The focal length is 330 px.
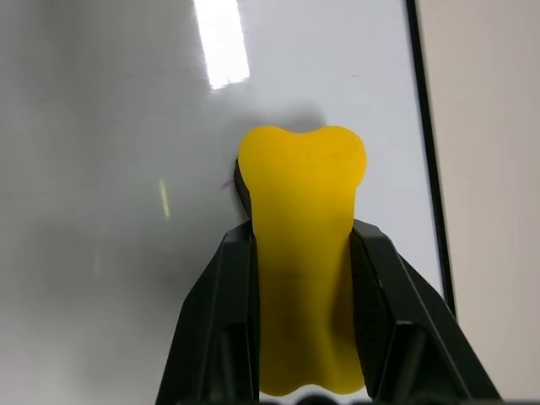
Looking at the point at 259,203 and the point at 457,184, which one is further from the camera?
the point at 457,184

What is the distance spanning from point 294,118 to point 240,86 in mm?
19

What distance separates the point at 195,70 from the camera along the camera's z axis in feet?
0.312

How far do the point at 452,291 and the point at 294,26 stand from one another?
0.359 feet

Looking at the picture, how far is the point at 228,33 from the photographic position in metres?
0.095

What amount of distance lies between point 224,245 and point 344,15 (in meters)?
0.077

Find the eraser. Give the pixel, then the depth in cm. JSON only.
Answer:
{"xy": [302, 245], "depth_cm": 8.2}

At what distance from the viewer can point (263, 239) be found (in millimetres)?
82

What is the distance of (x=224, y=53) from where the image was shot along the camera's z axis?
0.096 meters

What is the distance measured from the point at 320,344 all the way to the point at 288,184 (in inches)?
1.62

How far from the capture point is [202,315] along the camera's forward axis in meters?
0.064

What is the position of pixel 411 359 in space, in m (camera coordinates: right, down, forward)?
(0.028, 0.030, 0.063)

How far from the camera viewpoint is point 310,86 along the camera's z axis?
102 mm

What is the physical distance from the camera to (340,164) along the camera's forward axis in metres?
0.085

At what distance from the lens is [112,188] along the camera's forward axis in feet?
0.315

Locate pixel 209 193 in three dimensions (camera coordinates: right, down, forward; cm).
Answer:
(-1.7, -0.3, 10.1)

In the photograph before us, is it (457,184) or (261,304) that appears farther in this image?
(457,184)
